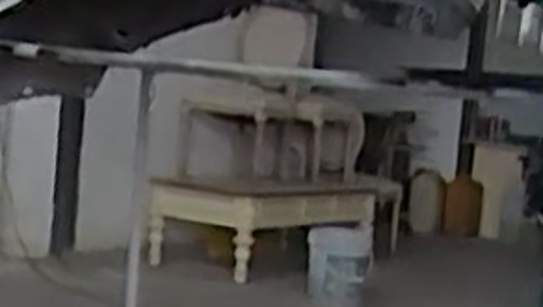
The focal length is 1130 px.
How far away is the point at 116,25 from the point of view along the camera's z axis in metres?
2.861

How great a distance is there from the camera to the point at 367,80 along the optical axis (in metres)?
1.572

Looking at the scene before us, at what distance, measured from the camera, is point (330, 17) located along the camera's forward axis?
173.1 centimetres

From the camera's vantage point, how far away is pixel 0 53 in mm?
2265
